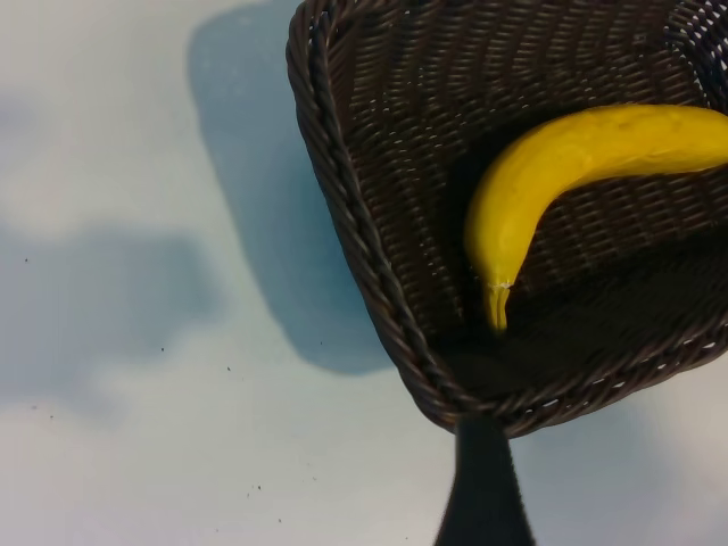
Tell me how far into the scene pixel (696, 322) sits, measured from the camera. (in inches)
It's roughly 11.4 inches from the lens.
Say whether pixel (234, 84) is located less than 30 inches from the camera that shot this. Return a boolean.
True
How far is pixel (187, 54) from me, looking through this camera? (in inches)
I'd say 14.7 inches.
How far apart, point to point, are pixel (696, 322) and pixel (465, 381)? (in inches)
Somewhere around 4.6 inches.
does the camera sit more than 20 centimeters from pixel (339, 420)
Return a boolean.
True
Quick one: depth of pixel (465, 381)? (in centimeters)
About 28.4 centimeters.
